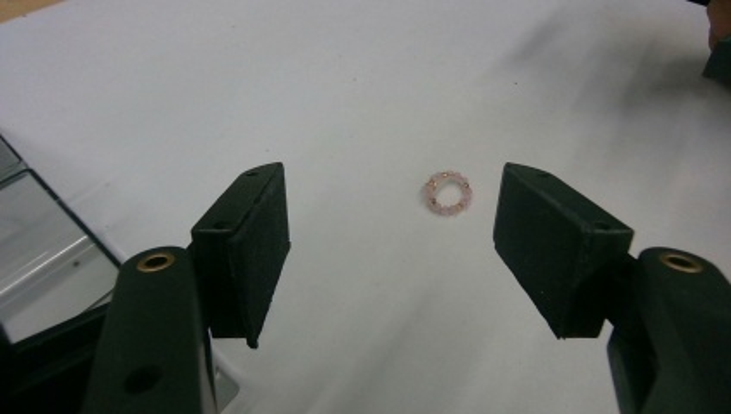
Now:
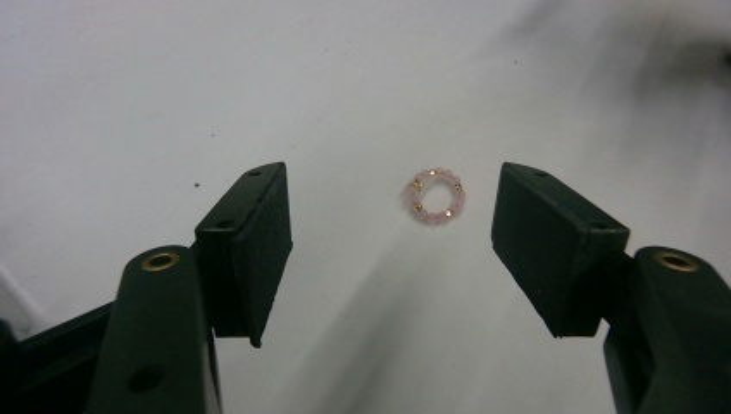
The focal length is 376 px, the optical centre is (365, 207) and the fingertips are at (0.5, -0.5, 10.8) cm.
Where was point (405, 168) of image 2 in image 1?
[421, 171]
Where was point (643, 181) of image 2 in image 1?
[631, 180]
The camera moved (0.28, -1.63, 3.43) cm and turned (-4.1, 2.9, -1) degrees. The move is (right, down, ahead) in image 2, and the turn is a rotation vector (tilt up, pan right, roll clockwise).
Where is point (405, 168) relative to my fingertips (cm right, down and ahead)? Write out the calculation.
Same point in image 1: (421, 171)
Lens distortion: small
With the camera's turn undone = (421, 171) rotated by (4.1, -2.9, 1) degrees = (403, 145)
Shift in y = 145 − 168 = -23 px
Pixels from centre = 145 − 207 = -62 px
Depth = (focal length × move down − pixels from centre × move ahead) ÷ shift = (376 × (-1.63) − (-62) × 3.43) ÷ (-23) = (-612.88 − (-212.66)) ÷ (-23) = -400.22 ÷ (-23) = 17.4 cm
Right of the camera = (x − centre x) × depth ÷ focal length = (405 − 365) × 17.4 ÷ 376 = 1.9 cm
Down from the camera = (y − centre y) × depth ÷ focal length = (168 − 207) × 17.4 ÷ 376 = -1.8 cm
From the fingertips = (right, down, depth) − fingertips = (1.9, -1.8, 17.4) − (0.5, -0.5, 10.8) = (1.4, -1.3, 6.6) cm
Between the fingers? no
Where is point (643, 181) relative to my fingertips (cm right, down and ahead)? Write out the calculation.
Same point in image 1: (631, 180)
Lens distortion: small
With the camera's turn undone = (631, 180) rotated by (4.1, -2.9, 1) degrees = (606, 159)
Shift in x = 606 − 643 = -37 px
Pixels from centre = 606 − 365 = 241 px
Depth = (focal length × move right − pixels from centre × move ahead) ÷ shift = (376 × 0.28 − 241 × 3.43) ÷ (-37) = (105.28 − 826.63) ÷ (-37) = -721.35 ÷ (-37) = 19.5 cm
Right of the camera ≈ 14.6 cm
Down from the camera ≈ -1.3 cm
From the fingertips = (right, down, depth) − fingertips = (14.6, -1.3, 19.5) − (0.5, -0.5, 10.8) = (14.1, -0.8, 8.7) cm
Between the fingers? no
